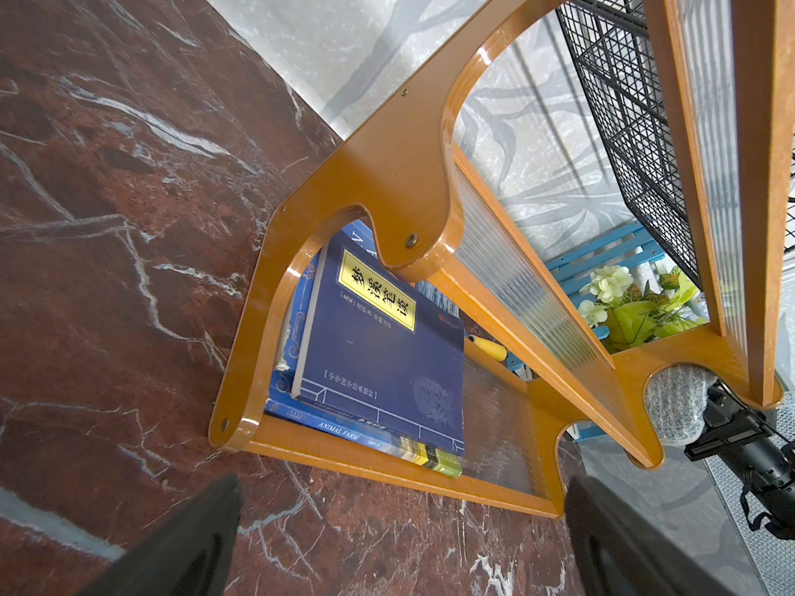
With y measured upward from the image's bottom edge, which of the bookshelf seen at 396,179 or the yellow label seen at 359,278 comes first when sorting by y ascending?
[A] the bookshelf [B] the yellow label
[B] the yellow label
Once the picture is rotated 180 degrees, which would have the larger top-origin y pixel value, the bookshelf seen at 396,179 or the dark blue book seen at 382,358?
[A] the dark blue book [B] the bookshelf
[B] the bookshelf
